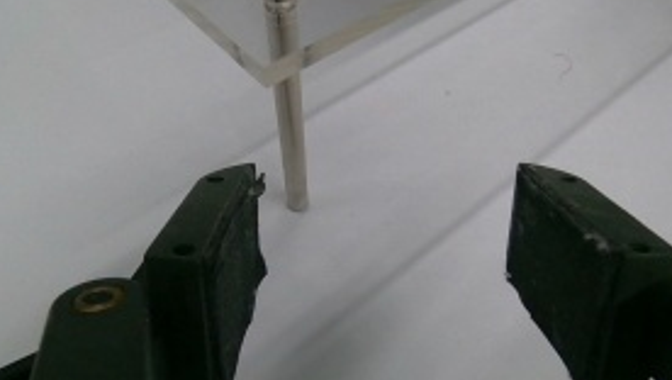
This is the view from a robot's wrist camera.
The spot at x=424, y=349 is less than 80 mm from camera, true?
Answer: nope
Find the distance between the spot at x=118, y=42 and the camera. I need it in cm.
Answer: 16.8
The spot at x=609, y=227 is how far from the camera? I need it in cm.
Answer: 7.7
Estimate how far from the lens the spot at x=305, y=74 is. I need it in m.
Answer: 0.173
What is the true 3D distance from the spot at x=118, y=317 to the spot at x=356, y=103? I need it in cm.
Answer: 11.8
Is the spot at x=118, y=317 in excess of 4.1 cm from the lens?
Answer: yep
